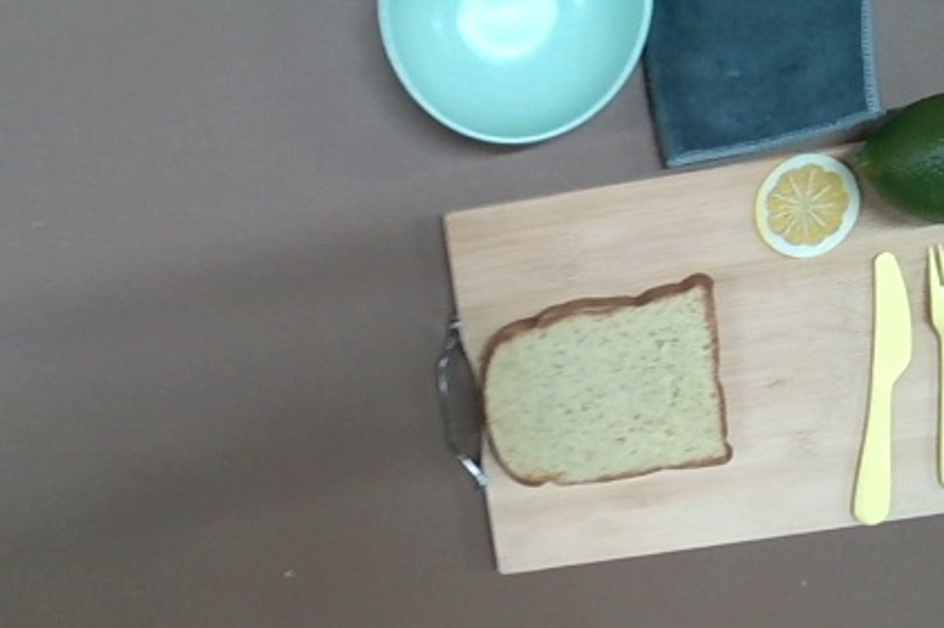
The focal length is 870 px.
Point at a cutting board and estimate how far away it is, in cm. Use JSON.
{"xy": [793, 318], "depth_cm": 51.1}
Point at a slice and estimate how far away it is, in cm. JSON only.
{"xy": [598, 385], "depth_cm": 51.4}
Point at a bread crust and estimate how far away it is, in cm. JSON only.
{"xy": [584, 307], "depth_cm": 50.4}
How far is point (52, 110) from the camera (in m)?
0.49
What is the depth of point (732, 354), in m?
0.52
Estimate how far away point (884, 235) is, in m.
0.49
